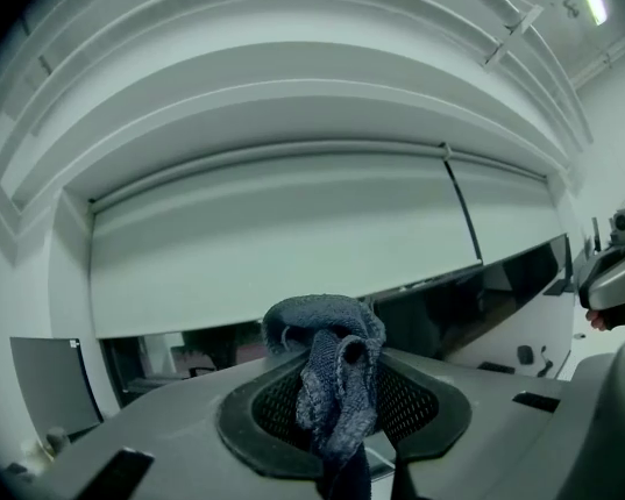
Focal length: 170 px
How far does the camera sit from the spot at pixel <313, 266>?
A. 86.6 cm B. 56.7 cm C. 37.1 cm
B. 56.7 cm
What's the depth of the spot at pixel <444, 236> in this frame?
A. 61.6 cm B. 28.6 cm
A. 61.6 cm
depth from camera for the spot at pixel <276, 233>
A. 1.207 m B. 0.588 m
B. 0.588 m
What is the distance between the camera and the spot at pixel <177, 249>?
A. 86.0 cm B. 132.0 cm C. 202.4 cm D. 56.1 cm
D. 56.1 cm
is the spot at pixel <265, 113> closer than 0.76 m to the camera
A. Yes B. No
A. Yes
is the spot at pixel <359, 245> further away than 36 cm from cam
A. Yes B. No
A. Yes
